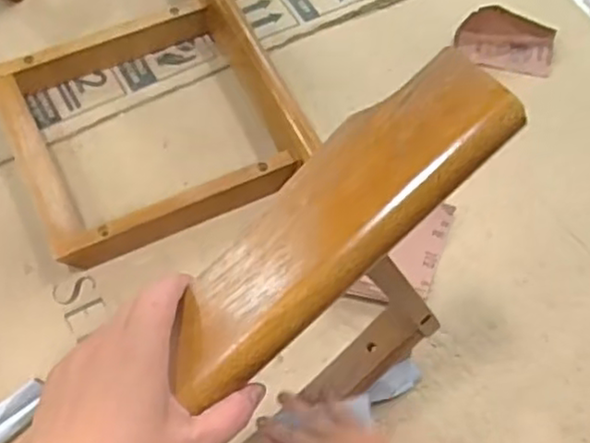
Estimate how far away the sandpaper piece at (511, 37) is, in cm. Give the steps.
Endpoints: (456, 29), (552, 61)
Physical size: about 13.8 cm
Size in the image = sqrt((552 - 456)^2 + (61 - 29)^2) = 101 px
Focal length: about 680 px
Depth = focal length * physical size / size in the image = 680 * 13.8 / 101 = 92.9 cm
